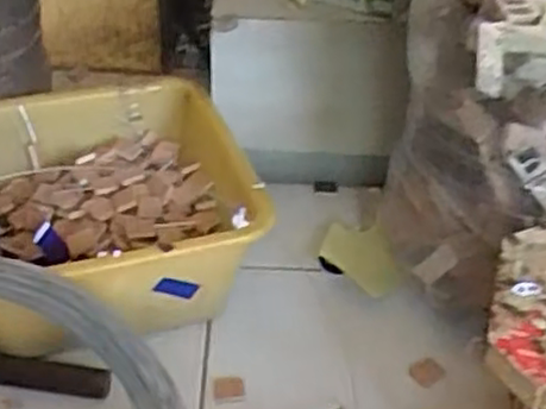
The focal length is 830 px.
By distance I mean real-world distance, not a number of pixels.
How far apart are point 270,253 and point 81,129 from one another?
0.745 ft

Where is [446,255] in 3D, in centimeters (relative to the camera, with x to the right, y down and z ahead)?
(14.1, 4.1, 68.8)

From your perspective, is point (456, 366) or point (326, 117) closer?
point (456, 366)

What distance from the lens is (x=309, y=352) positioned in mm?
725

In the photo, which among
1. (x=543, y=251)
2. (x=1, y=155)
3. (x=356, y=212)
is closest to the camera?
(x=543, y=251)

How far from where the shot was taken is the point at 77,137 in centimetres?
83.5

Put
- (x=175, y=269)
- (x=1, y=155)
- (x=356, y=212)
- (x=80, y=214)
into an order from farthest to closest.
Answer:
(x=356, y=212) > (x=1, y=155) > (x=80, y=214) > (x=175, y=269)

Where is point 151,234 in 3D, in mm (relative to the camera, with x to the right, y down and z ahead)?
(-103, 26, 703)

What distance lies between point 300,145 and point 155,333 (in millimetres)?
265

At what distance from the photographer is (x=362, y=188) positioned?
2.971 feet

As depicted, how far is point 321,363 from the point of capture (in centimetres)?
71.4

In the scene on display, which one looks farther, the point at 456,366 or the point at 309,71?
the point at 309,71

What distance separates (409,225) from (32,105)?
1.244 ft

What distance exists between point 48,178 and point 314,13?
304 millimetres

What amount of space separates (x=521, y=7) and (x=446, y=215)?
179mm

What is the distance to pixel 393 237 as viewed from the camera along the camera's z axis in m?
0.758

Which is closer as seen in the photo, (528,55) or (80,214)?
(528,55)

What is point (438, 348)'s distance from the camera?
0.721 m

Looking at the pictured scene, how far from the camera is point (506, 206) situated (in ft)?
2.165

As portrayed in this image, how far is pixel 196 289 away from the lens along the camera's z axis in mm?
703

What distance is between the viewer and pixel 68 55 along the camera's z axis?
3.521 ft

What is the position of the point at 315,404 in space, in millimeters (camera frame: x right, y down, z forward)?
(35, 163, 681)

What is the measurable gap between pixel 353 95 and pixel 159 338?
31.1cm
